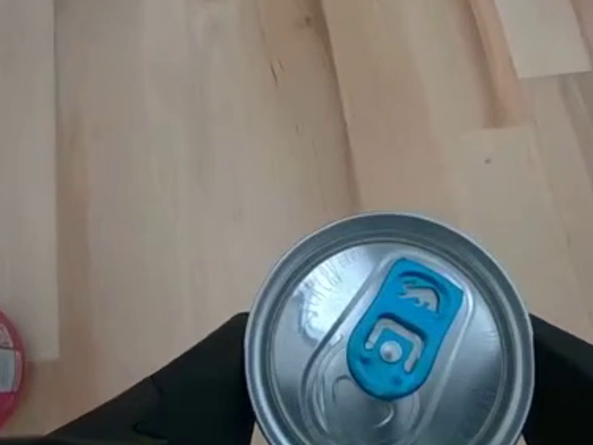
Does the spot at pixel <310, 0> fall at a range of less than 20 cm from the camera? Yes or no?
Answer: no
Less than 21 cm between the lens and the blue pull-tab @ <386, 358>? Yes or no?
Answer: yes
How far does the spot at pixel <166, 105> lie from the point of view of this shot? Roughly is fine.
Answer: 26 cm
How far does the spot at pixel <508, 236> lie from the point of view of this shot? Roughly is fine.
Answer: 23 cm
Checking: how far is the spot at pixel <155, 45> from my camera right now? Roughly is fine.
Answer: 27 cm
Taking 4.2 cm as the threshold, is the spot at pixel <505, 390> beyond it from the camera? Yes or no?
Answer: yes
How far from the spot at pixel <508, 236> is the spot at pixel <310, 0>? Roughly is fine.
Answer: 16 cm
